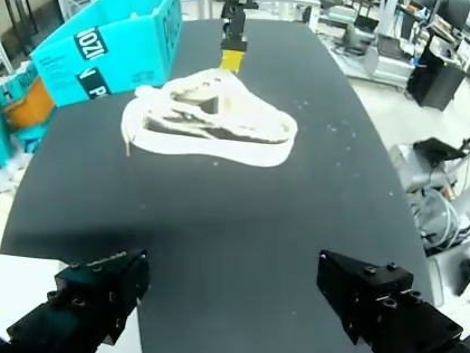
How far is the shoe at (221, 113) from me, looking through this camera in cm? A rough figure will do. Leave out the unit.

33

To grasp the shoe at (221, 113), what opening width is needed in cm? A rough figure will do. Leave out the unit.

12

